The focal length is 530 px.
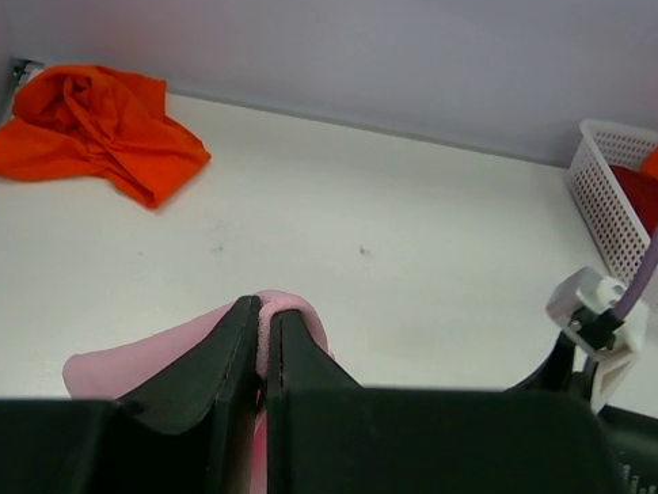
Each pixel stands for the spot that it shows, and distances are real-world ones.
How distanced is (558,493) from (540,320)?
0.757 metres

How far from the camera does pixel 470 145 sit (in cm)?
95.3

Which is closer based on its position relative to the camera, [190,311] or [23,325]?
[23,325]

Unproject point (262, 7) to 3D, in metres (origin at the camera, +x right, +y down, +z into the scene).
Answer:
(-0.092, -0.332, 0.727)

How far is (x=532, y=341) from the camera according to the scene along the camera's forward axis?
70.7cm

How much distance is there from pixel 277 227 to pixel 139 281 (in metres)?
0.194

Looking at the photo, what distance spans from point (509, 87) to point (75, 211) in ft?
2.236

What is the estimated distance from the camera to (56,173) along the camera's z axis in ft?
2.021

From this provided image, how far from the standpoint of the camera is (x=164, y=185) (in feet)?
2.103

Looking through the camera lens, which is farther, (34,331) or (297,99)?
(297,99)

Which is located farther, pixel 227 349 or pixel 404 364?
pixel 404 364

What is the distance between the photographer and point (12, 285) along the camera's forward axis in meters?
0.527

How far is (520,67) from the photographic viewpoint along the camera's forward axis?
2.776 ft

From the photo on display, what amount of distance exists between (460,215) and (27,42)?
0.685m

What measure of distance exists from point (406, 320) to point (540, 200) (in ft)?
1.266

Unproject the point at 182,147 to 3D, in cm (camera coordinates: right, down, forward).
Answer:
(-18.8, -12.8, 66.8)

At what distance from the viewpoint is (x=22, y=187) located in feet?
1.977

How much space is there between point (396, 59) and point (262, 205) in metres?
0.318

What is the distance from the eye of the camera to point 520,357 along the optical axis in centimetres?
68.3

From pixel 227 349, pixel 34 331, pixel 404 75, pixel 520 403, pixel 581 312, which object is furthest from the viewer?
pixel 404 75

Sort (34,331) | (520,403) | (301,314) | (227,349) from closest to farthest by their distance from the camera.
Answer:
1. (520,403)
2. (227,349)
3. (301,314)
4. (34,331)

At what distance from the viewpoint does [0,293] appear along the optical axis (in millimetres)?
518

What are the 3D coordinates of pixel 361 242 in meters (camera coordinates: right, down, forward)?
(0.042, -0.006, 0.719)
